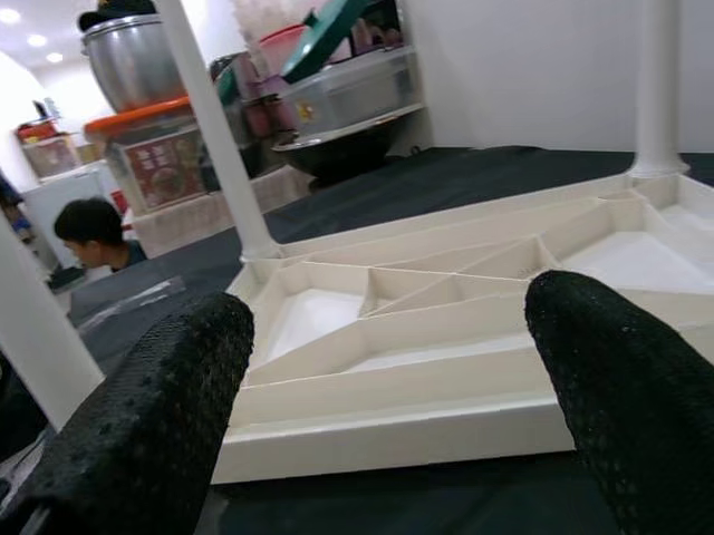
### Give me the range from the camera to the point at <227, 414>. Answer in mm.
Approximately 86 mm.

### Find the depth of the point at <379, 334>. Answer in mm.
Approximately 334 mm.

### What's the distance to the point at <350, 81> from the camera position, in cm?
Approximately 101.2 cm.

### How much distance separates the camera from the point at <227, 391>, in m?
Approximately 0.086 m.

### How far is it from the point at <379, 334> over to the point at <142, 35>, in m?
Approximately 1.225 m.

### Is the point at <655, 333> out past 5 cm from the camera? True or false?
True.

